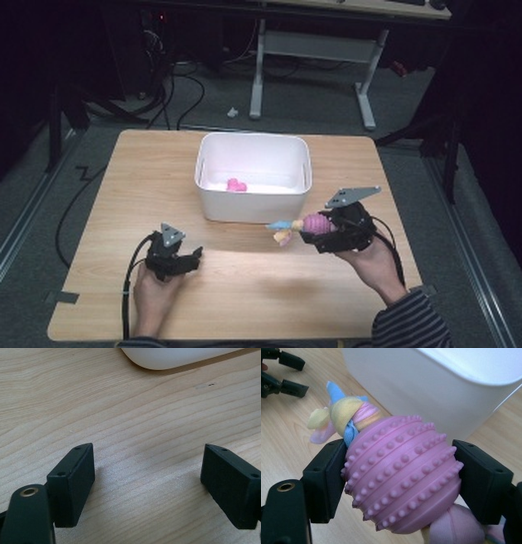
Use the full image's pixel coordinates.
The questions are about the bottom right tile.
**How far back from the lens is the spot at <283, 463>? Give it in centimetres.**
25.8 cm

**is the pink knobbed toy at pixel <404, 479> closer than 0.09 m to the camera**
yes

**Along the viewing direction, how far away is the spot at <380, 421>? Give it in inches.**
3.4 in

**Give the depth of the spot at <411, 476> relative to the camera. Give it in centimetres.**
7.0 cm

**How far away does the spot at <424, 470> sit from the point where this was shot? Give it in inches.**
2.8 in

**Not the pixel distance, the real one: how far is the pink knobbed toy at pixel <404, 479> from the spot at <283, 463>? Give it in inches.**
9.8 in

